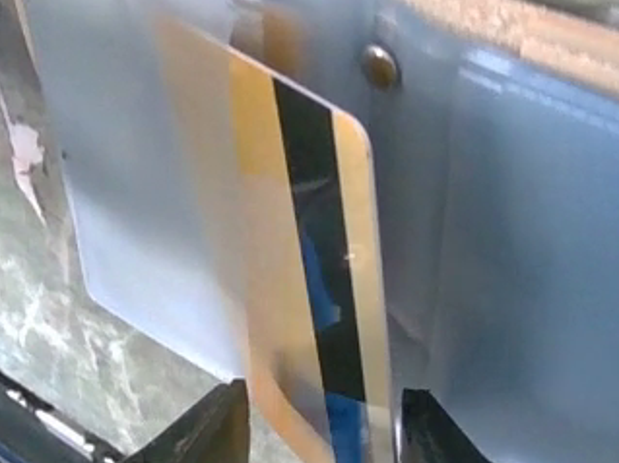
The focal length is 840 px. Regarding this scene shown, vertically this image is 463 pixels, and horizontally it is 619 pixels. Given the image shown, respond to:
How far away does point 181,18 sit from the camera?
132 millimetres

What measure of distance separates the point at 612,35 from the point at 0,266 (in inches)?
8.17

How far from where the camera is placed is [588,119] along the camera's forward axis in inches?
3.91

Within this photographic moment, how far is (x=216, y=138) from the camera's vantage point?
0.14m

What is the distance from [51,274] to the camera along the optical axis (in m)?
0.24

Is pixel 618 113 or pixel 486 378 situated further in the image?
pixel 486 378

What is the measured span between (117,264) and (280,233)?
0.217ft

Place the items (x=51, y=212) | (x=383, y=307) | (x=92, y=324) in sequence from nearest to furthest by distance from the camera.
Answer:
1. (x=383, y=307)
2. (x=51, y=212)
3. (x=92, y=324)

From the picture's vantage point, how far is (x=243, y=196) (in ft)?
0.46

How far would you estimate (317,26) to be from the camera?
0.12 m

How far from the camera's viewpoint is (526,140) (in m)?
0.11

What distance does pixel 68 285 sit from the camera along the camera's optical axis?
0.24 meters

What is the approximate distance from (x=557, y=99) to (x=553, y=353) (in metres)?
0.04

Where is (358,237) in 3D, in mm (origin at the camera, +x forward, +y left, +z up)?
(119, -7, -1)

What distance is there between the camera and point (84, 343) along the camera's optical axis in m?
0.25

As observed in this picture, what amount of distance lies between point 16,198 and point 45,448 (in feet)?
0.50

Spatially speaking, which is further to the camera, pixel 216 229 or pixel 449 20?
pixel 216 229

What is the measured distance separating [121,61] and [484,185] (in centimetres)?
6.9

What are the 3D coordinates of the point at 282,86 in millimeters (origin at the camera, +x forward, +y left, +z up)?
(117, 4, 20)

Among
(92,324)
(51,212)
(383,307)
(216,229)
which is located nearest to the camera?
(383,307)

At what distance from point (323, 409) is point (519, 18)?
77 mm

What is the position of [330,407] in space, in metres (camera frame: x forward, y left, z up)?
(0.145, -0.004, -0.031)
